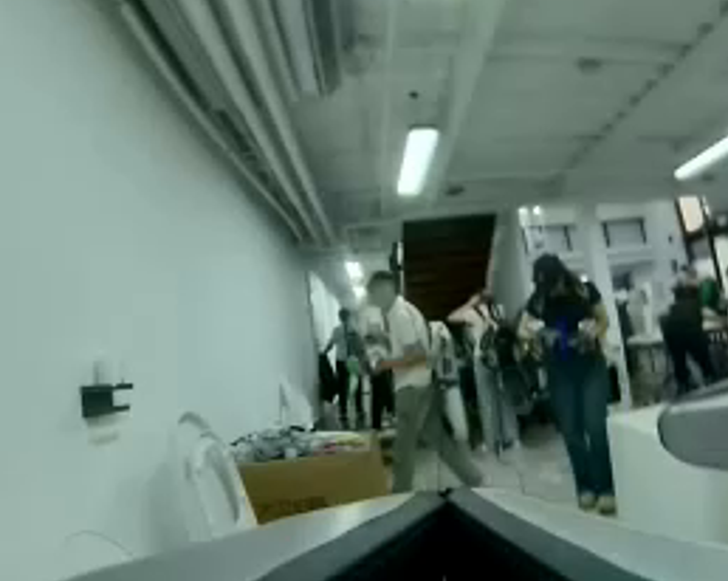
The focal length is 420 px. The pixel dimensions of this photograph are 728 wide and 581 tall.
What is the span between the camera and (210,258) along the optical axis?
8.023 ft

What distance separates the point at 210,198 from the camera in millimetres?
2524

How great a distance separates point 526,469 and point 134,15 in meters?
3.595

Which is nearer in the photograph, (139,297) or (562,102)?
(139,297)

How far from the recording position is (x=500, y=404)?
11.920 ft

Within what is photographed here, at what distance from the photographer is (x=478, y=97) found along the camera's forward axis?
111.70 inches

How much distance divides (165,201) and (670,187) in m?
4.803

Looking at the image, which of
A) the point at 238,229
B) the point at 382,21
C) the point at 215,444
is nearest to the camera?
the point at 215,444

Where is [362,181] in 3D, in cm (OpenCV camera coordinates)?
(-2.9, -105.9, 411.9)

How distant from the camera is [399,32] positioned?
85.74 inches

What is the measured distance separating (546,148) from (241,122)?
2.720 m

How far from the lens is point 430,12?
2.025 meters

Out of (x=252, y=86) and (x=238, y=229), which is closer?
(x=252, y=86)

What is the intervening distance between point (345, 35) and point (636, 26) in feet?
5.893

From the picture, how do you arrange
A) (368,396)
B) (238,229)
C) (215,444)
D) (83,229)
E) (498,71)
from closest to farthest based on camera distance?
(83,229)
(215,444)
(498,71)
(238,229)
(368,396)

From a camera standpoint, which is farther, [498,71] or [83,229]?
[498,71]

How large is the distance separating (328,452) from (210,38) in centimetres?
193.2

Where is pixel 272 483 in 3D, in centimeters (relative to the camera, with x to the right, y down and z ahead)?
(-44.8, 90.6, 195.5)

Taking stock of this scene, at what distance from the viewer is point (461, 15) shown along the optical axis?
204.4 centimetres

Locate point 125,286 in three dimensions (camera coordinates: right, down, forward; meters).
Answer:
(-0.900, -0.011, 1.563)

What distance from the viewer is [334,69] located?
7.265 ft

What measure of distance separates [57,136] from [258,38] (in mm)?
980

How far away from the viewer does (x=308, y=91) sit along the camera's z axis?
2.314 m
